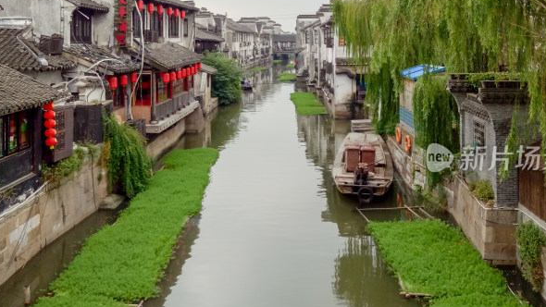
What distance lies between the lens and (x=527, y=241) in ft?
41.3

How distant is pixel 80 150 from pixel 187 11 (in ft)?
70.9

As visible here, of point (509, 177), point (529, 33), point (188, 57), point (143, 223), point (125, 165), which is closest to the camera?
point (529, 33)

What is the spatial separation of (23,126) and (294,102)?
36.9 metres

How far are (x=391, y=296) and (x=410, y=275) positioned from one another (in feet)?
2.35

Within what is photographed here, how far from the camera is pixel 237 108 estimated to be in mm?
47010

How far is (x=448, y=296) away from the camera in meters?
12.1

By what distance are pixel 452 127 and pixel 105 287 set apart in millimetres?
10546

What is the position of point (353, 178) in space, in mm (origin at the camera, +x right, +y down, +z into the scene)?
(2565, 787, 20470)

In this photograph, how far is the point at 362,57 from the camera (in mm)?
23180

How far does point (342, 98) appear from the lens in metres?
40.8

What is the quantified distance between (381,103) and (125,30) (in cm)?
1009

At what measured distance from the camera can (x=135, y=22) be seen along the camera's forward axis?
2662cm

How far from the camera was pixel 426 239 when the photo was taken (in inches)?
607

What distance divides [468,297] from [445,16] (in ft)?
19.2

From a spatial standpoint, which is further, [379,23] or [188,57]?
[188,57]

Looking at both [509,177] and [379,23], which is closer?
[509,177]

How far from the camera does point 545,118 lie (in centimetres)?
1093

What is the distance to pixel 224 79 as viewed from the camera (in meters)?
48.3

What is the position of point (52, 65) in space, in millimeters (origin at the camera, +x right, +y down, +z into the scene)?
(-6211, -2487, 17822)

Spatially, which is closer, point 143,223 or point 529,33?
point 529,33

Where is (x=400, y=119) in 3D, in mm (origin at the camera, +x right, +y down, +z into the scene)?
(5051, -1341, 25405)

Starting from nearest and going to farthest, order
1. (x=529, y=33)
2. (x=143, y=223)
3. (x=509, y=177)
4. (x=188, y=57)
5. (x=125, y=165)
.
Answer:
(x=529, y=33) → (x=509, y=177) → (x=143, y=223) → (x=125, y=165) → (x=188, y=57)
